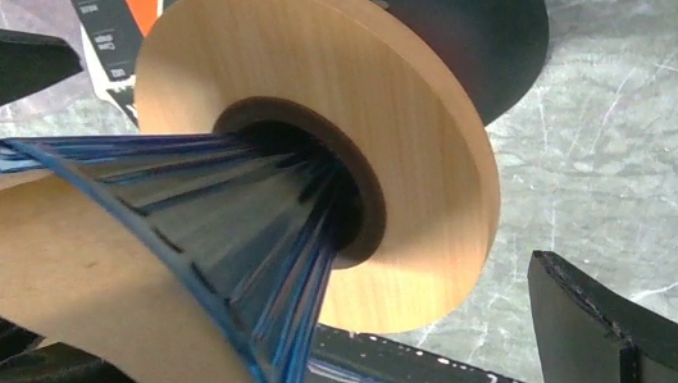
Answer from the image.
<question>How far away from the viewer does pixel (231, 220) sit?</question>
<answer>Approx. 0.117 m</answer>
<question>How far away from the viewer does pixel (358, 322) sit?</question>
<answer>Approx. 0.194 m</answer>
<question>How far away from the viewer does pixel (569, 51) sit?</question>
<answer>Approx. 0.246 m</answer>
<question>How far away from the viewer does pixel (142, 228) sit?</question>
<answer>Approx. 0.099 m</answer>
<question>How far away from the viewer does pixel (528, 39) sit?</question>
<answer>Approx. 0.232 m</answer>
